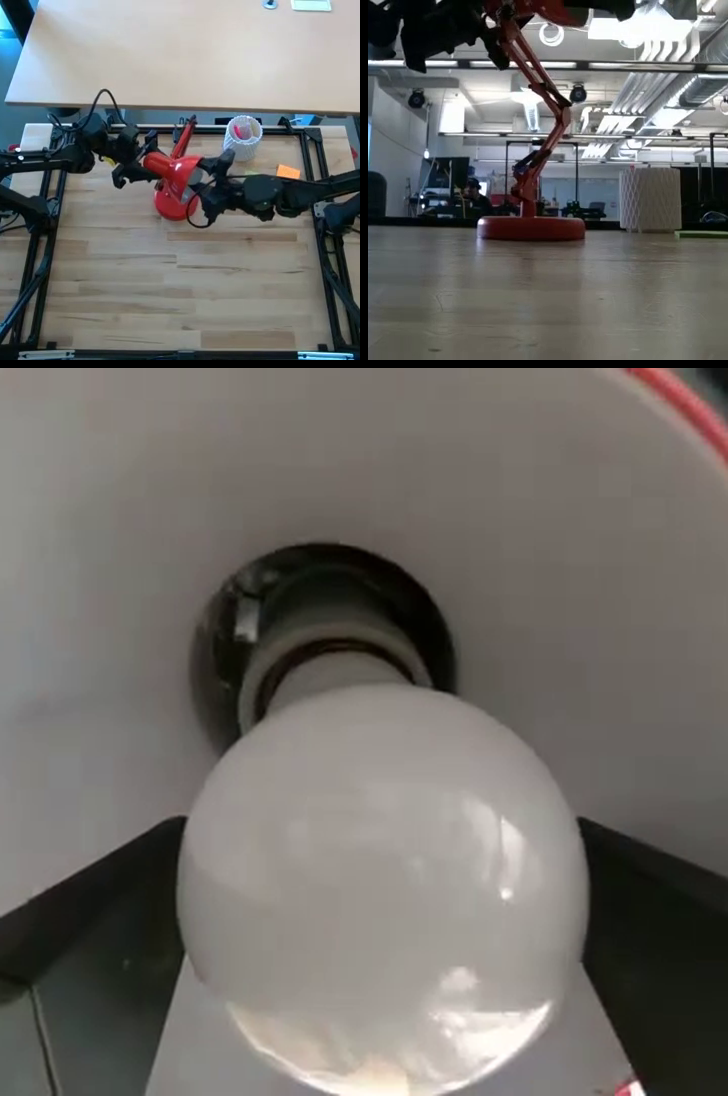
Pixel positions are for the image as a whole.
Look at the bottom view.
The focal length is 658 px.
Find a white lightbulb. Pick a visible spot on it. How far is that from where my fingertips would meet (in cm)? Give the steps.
Where the fingertips would meet: pixel (381, 846), depth ≈ 10.9 cm
White lightbulb: pixel (372, 878), depth ≈ 7.6 cm
Ahead = object depth − fingertip depth = 7.6 − 10.9 = -3.3 cm
Right of the fingertips ≈ -0.4 cm
Down from the fingertips ≈ -0.2 cm
Distance = √(ahead² + right² + down²) = √((-3.3)² + (-0.4)² + (-0.2)²) = 3.3 cm
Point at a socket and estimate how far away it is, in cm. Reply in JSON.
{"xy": [327, 580], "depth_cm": 11.7}
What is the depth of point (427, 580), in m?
0.12
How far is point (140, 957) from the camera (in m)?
0.08
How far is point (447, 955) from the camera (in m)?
0.08
